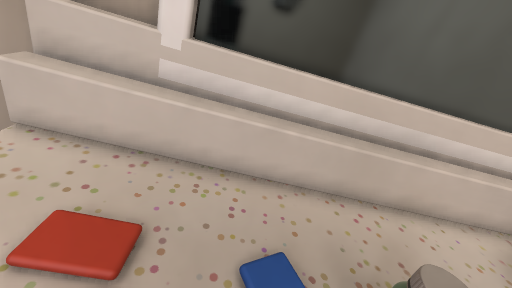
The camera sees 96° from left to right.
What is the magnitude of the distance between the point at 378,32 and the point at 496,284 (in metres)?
0.41

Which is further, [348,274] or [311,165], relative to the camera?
[311,165]

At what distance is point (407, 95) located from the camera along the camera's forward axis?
0.41 m

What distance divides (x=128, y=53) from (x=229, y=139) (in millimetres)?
204

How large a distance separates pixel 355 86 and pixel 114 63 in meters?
0.40

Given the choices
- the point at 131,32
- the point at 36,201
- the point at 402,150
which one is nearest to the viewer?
the point at 36,201

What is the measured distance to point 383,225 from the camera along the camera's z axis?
38.4cm

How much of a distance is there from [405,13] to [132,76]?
434mm

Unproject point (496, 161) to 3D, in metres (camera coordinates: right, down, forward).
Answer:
(0.474, 0.034, 0.455)

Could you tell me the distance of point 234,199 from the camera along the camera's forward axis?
0.34m

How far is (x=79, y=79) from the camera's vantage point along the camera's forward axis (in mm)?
316

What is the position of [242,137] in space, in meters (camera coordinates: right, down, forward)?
(-0.021, -0.010, 0.359)

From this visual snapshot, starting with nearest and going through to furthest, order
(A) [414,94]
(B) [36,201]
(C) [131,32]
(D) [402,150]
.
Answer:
(B) [36,201] < (C) [131,32] < (A) [414,94] < (D) [402,150]

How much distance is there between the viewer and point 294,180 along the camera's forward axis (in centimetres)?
40.0

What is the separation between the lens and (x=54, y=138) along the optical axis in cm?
34.4

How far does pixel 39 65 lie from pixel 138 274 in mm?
307

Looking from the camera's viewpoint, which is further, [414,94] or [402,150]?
[402,150]

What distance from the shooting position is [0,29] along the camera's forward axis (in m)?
0.38

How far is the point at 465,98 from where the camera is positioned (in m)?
0.41

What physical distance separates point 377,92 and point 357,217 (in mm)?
218

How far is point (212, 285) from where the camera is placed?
0.23 m

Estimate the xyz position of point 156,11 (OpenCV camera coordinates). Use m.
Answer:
(-0.157, -0.209, 0.364)

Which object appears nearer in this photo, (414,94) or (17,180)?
(17,180)
